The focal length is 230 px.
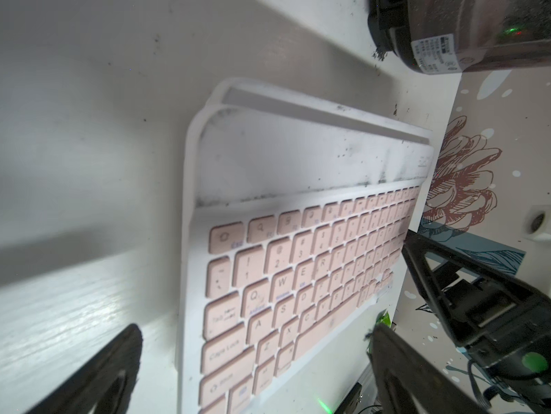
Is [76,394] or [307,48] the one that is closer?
[76,394]

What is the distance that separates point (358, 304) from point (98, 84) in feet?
0.798

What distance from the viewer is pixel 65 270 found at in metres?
0.093

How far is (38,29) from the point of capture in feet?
0.224

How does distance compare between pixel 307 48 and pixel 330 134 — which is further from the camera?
pixel 307 48

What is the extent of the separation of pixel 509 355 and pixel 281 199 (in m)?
0.246

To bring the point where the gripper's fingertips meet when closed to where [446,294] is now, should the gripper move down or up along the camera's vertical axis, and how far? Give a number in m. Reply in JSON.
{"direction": "down", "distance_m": 0.023}

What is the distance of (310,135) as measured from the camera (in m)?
0.105

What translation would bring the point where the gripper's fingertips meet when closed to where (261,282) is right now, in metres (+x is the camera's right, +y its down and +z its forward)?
(0.002, -0.015, 0.017)

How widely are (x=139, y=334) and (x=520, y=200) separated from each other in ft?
2.098

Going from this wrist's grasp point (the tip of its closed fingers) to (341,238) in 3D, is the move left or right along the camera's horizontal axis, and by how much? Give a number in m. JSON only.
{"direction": "right", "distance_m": 0.052}

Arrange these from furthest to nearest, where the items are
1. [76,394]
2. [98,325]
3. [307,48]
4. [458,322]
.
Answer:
[458,322] > [307,48] > [98,325] > [76,394]

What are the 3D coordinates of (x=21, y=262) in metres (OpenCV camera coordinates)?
(-0.099, 0.020, 0.082)

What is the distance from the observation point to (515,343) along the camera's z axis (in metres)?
0.209

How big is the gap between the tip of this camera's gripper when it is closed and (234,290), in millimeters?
18

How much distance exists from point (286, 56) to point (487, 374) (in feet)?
1.006

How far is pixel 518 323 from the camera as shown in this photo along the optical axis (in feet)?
0.631

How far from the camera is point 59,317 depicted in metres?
0.096

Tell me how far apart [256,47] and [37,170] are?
117 millimetres

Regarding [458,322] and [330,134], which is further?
[458,322]

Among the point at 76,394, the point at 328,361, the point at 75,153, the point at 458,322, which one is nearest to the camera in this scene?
the point at 76,394

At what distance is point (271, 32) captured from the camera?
0.135 meters

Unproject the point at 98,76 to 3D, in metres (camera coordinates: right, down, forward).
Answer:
(-0.069, -0.047, 0.083)

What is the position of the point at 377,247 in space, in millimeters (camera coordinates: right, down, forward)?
(92, 34, 220)

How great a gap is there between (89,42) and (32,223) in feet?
0.222

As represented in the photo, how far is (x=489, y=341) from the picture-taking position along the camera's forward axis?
0.207 meters

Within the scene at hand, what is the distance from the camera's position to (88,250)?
9.7 cm
